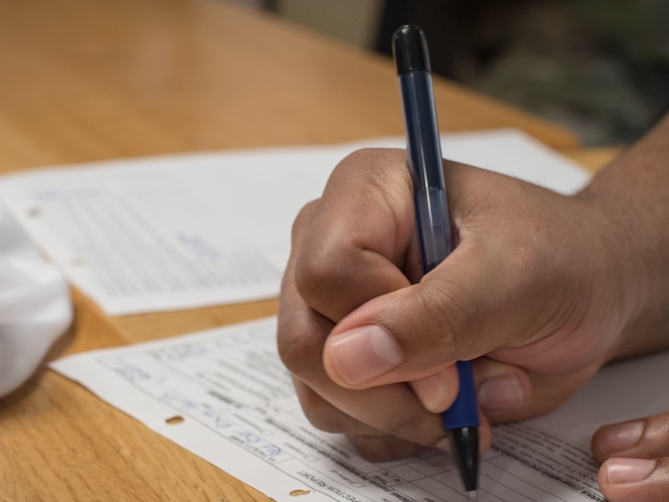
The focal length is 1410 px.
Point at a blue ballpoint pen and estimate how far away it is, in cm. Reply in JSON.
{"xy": [435, 224], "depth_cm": 40.7}
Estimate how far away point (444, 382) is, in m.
0.406
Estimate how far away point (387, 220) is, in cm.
40.8
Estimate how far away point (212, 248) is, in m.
0.594
